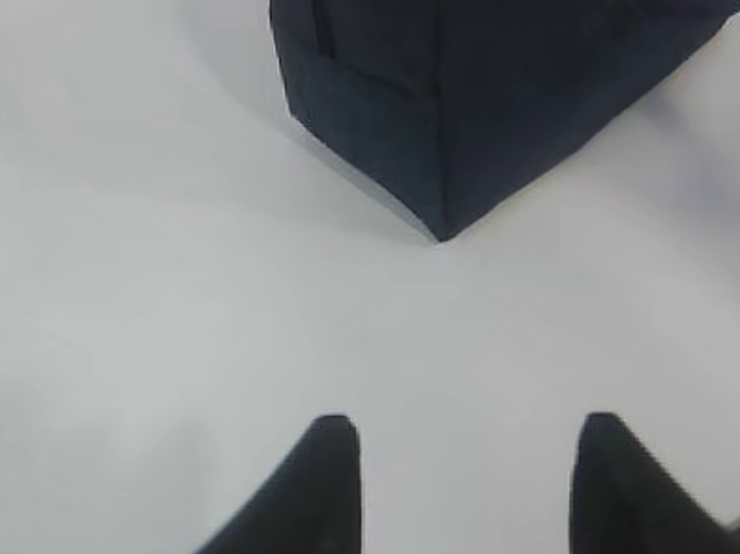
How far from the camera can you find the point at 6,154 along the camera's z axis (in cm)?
48.1

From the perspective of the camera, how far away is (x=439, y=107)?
360mm

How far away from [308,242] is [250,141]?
7.3 centimetres

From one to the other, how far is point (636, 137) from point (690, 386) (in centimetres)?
14.1

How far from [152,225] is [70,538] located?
0.148m

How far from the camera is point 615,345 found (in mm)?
394

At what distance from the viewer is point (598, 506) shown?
0.323ft

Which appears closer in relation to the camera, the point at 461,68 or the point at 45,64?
the point at 461,68

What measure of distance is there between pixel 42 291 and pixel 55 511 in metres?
0.106

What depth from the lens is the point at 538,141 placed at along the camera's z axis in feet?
1.355

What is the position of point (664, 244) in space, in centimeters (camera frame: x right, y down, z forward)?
(13.7, -1.5, 42.1)

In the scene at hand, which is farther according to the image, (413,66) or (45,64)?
(45,64)

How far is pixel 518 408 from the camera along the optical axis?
381mm

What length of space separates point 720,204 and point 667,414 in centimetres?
11.7

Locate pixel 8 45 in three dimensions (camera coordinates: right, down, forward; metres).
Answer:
(-0.199, -0.128, 0.527)

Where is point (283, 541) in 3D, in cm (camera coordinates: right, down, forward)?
(-0.8, 2.4, 8.8)

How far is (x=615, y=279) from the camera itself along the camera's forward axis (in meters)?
0.413

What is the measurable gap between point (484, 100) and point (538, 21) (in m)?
0.038

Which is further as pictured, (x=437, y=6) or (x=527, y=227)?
(x=527, y=227)

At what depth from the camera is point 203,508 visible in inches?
14.44

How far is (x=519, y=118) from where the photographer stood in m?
0.391
